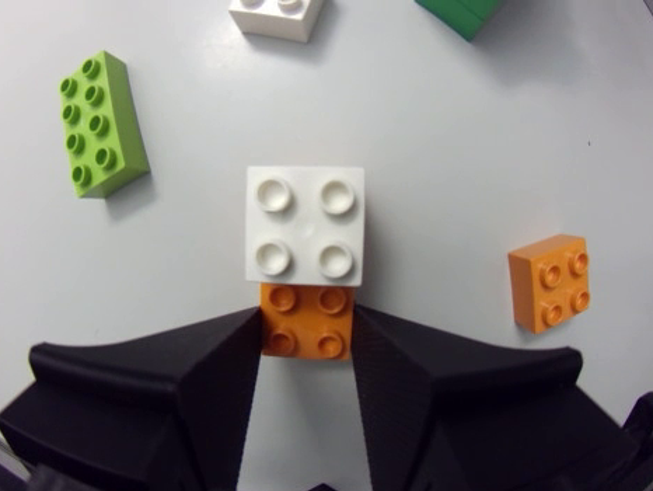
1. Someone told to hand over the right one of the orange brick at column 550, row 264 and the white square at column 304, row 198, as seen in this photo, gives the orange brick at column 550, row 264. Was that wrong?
no
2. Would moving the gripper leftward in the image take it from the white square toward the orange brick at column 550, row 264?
no
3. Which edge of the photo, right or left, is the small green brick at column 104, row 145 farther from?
right
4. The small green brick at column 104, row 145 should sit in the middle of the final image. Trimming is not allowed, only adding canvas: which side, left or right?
left
